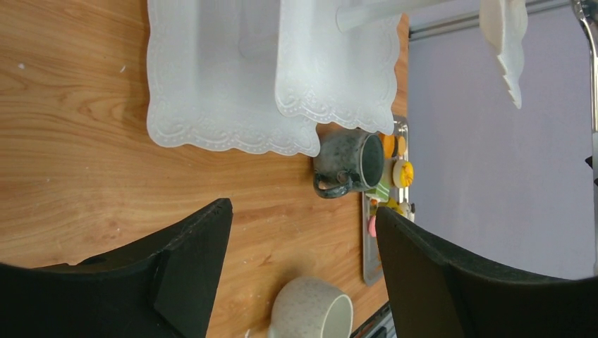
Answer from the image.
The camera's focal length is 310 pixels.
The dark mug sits 27 centimeters from the gripper's fingertips.
